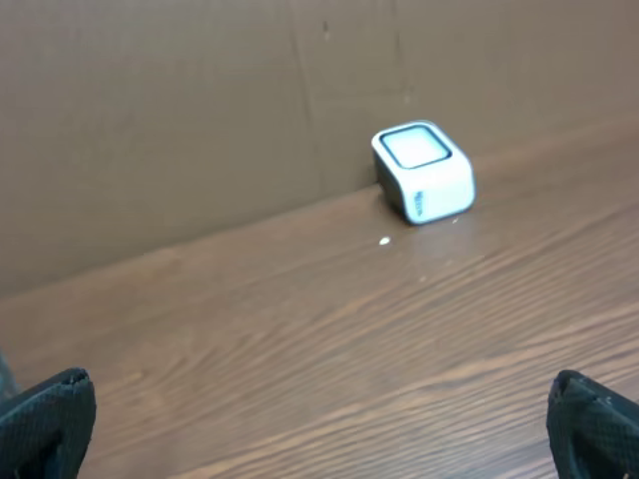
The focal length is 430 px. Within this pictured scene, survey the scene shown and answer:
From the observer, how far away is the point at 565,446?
87 millimetres

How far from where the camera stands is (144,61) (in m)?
0.531

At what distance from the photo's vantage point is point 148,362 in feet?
1.316

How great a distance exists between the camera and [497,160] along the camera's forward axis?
0.656 meters

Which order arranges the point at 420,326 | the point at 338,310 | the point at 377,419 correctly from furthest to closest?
1. the point at 338,310
2. the point at 420,326
3. the point at 377,419

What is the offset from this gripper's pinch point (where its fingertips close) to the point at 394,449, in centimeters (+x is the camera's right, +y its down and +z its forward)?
(5.0, 10.1, 18.2)

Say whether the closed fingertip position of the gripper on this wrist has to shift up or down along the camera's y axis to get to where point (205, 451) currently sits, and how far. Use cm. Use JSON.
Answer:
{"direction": "down", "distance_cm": 11.6}

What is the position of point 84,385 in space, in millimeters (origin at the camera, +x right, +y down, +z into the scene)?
(-48, 29, 86)

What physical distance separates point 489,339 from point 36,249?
0.579 m

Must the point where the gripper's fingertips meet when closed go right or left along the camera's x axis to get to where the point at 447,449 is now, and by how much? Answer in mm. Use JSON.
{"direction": "right", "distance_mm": 82}

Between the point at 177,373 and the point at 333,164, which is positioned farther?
the point at 333,164

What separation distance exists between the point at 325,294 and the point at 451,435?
0.196m

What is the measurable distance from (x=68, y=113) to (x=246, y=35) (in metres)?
0.244

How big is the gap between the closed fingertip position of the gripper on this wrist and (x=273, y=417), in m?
0.246

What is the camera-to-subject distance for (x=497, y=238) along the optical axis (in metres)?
0.469

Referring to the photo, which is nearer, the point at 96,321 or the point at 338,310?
the point at 338,310

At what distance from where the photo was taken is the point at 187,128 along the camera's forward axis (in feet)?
1.879

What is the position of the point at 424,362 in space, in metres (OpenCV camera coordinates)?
(0.081, 0.096, 0.337)

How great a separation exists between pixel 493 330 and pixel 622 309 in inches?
4.04

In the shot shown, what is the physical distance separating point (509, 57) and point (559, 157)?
0.168 m

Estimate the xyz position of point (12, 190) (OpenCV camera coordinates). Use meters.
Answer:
(-0.396, -0.063, 0.550)

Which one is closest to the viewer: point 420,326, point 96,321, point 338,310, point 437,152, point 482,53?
point 420,326

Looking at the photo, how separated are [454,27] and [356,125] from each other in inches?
7.59

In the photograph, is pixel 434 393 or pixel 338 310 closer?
pixel 434 393

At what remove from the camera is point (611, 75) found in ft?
2.292

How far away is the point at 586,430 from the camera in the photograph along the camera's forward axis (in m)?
0.080

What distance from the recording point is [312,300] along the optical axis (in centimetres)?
43.7
